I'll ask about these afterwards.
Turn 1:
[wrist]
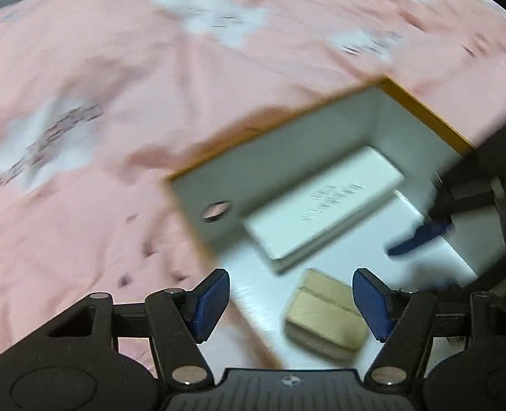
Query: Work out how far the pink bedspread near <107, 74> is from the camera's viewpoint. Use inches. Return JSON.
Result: {"result_in": 14.4}
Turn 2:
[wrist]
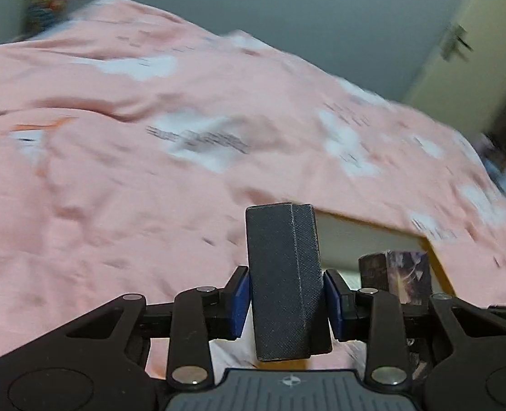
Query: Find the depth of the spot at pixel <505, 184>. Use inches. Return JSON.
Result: {"result_in": 111.6}
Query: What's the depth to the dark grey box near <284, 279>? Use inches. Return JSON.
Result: {"result_in": 5.3}
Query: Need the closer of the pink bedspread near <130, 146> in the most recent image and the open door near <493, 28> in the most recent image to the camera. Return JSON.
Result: {"result": "pink bedspread"}
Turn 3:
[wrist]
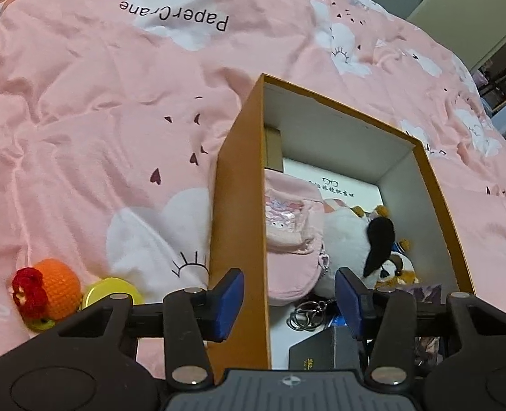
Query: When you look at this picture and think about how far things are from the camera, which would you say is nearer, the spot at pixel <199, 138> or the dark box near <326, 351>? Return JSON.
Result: {"result": "dark box near <326, 351>"}
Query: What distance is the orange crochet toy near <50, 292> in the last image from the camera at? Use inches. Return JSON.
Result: {"result_in": 7.5}
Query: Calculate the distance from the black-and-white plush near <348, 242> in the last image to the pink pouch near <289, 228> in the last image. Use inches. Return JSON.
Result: {"result_in": 2.1}
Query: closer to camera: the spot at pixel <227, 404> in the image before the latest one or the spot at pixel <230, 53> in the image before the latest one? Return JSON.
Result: {"result": "spot at pixel <227, 404> in the image before the latest one"}
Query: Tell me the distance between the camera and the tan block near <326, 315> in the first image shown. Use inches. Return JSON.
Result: {"result_in": 8.9}
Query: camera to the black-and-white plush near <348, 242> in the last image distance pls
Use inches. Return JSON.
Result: {"result_in": 11.3}
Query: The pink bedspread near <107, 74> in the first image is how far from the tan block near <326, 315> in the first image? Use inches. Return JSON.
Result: {"result_in": 14.1}
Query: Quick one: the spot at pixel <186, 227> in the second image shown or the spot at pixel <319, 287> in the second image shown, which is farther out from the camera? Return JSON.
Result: {"result": "spot at pixel <186, 227> in the second image shown"}
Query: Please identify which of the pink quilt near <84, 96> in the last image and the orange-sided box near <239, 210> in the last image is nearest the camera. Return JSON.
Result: {"result": "orange-sided box"}
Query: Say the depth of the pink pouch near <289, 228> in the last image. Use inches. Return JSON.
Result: {"result_in": 11.4}
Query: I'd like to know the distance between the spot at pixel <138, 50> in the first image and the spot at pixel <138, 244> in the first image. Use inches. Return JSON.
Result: {"result_in": 9.5}
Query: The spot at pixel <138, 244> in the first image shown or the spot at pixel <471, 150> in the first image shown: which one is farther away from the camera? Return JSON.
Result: {"result": "spot at pixel <138, 244> in the first image shown"}
